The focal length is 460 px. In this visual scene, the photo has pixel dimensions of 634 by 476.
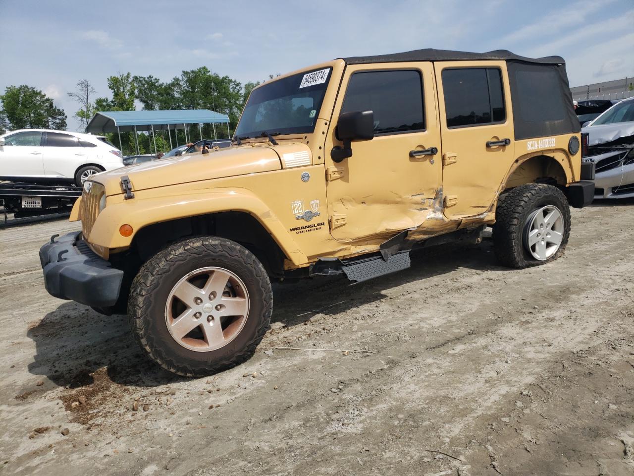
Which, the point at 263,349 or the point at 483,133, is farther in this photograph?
the point at 483,133

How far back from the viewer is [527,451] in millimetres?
2170

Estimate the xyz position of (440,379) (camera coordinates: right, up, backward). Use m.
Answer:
(0.77, -0.88, -2.87)

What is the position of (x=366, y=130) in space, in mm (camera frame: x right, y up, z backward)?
(362, 780, -3338)

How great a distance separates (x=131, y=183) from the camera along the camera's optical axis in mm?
2947

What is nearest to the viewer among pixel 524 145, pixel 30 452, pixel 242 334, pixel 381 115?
pixel 30 452

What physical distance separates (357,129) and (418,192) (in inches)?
40.5

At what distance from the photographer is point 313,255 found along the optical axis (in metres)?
3.59

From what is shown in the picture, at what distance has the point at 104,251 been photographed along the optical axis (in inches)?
117

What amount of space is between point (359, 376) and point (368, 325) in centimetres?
84

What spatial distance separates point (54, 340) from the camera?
3.93m

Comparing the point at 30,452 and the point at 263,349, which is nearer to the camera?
the point at 30,452

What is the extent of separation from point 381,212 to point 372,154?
49 cm

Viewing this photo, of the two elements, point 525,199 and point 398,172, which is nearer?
point 398,172

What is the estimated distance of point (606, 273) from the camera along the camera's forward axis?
4.58 meters

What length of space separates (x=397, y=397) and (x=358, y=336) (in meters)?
0.90

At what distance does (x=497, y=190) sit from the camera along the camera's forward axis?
4609 millimetres

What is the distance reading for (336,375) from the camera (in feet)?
9.86

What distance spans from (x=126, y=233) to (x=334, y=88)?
192 centimetres

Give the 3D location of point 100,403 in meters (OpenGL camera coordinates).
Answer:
(-1.35, -1.04, -2.87)

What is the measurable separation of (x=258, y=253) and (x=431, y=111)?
1962mm

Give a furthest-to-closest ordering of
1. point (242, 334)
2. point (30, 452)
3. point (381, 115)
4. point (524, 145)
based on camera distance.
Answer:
1. point (524, 145)
2. point (381, 115)
3. point (242, 334)
4. point (30, 452)

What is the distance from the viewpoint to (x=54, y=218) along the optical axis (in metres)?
12.4
